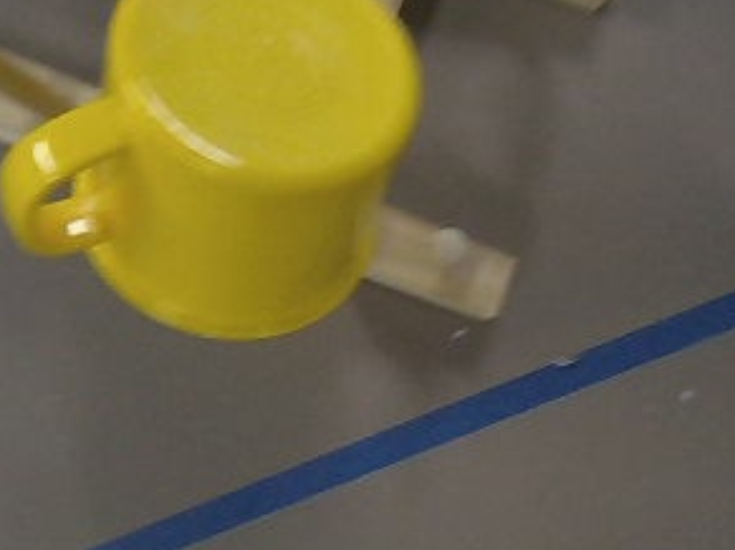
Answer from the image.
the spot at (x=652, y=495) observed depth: 32.6 cm
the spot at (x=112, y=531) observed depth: 34.6 cm
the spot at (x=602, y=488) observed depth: 32.9 cm
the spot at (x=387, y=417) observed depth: 33.9 cm
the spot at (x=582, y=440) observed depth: 33.1 cm
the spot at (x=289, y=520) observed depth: 33.9 cm
